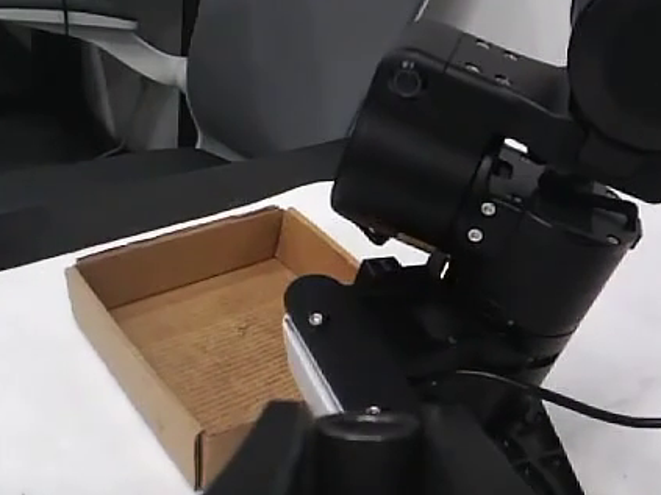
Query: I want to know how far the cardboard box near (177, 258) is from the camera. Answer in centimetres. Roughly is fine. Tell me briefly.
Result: Somewhere near 49cm.
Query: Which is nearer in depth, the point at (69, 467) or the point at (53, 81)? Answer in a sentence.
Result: Pretty sure it's the point at (69, 467).
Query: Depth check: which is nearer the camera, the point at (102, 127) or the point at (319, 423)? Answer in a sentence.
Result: The point at (319, 423) is nearer.
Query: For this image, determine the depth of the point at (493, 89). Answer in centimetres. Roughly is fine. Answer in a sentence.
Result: I'd estimate 25cm.
